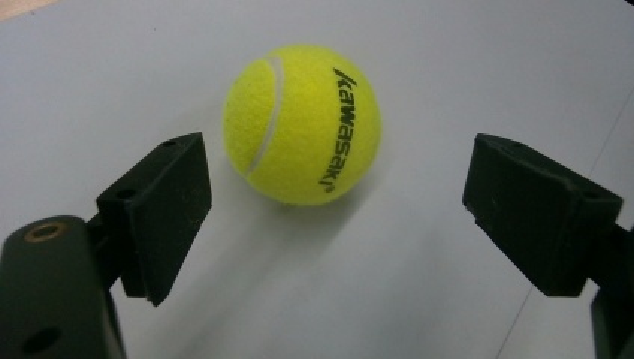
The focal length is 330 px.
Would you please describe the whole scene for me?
A bright yellow-green tennis ball with dark Kawasaki lettering rests on a plain, pale grey surface. Two black gripper fingers are open on the left and right sides of the view. A soft shadow falls on the surface near the ball.

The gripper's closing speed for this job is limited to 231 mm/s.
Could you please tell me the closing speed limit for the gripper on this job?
The gripper's closing speed is limited to 231 mm/s.

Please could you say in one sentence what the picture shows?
The picture shows a yellow-green tennis ball on a light grey surface, seen between the open black fingers of a gripper.

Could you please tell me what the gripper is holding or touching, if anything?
Nothing; the gripper is open.

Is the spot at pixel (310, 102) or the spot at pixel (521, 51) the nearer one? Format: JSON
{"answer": "spot at pixel (310, 102)"}

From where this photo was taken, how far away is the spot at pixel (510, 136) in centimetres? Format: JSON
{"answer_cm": 20.2}

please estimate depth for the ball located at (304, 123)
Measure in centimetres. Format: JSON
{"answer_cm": 10.8}

